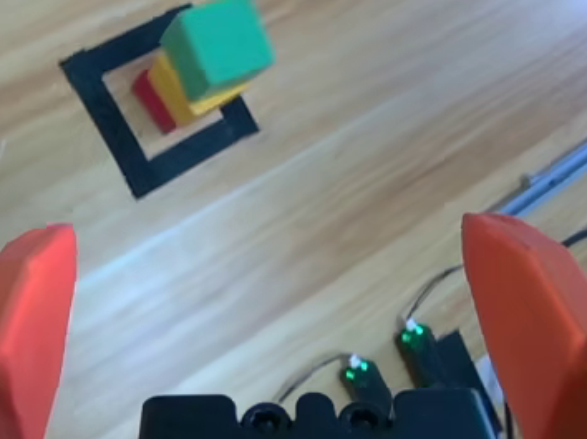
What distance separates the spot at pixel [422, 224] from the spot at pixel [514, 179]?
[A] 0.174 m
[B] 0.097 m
[B] 0.097 m
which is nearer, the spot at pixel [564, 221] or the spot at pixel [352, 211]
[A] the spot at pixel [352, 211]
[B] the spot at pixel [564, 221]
[A] the spot at pixel [352, 211]
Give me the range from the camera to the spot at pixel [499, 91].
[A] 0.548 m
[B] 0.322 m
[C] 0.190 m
[A] 0.548 m
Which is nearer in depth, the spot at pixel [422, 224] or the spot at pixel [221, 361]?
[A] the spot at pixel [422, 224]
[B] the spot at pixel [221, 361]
[B] the spot at pixel [221, 361]
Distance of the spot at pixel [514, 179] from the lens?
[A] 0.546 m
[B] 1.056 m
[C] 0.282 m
[A] 0.546 m
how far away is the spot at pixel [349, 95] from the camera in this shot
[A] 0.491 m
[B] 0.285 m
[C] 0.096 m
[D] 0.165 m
[A] 0.491 m
